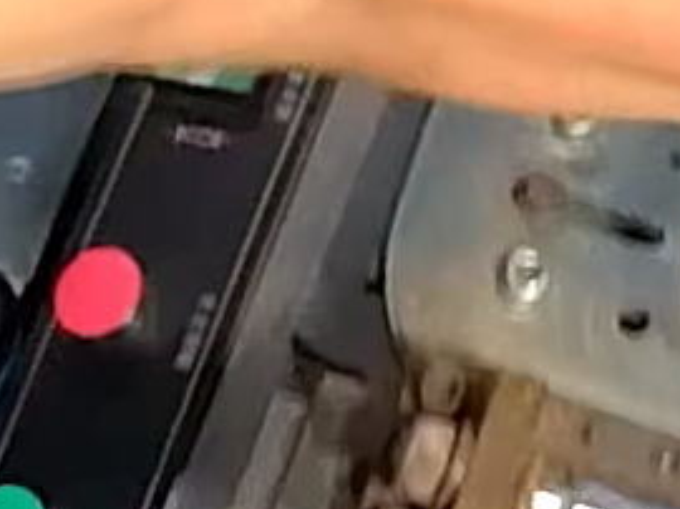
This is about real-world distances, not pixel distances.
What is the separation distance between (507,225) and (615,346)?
0.057 metres

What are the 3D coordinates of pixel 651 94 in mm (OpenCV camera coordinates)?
(77, -40, 396)

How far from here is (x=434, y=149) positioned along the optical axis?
0.559m

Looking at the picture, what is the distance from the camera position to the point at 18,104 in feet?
2.678

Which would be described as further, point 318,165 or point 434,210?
point 318,165

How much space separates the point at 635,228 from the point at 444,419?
137mm

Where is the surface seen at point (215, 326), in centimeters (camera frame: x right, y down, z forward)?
(-5.2, 3.0, 63.2)

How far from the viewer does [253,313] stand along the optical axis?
63.2 centimetres

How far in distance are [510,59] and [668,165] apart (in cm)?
19.1

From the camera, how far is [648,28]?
14.75 inches

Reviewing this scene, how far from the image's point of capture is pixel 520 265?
0.528 meters

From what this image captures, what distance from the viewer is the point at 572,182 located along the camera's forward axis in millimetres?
555

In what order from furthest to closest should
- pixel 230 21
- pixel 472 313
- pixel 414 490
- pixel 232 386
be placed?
1. pixel 232 386
2. pixel 472 313
3. pixel 414 490
4. pixel 230 21

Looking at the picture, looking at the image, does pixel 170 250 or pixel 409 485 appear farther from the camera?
pixel 170 250

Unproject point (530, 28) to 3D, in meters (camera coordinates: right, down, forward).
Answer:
(0.045, -0.053, 0.373)

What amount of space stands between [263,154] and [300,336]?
95mm

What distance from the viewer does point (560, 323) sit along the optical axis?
0.540m

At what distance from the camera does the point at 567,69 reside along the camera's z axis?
385 mm

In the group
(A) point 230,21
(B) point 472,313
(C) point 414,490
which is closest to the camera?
(A) point 230,21

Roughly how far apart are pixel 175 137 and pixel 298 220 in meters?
0.080

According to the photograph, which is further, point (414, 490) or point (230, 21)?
point (414, 490)

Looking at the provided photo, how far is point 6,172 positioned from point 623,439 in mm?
435

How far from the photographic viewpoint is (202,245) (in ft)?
2.204
